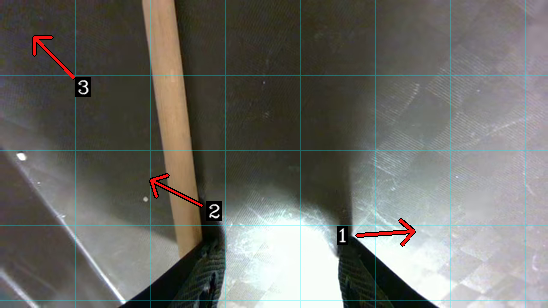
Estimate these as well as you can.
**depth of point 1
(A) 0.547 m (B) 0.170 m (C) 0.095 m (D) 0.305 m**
(C) 0.095 m

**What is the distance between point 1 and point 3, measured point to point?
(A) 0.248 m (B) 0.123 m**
(B) 0.123 m

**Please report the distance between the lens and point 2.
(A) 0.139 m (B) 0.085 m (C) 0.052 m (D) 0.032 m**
(B) 0.085 m

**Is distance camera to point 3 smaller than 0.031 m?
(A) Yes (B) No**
(B) No

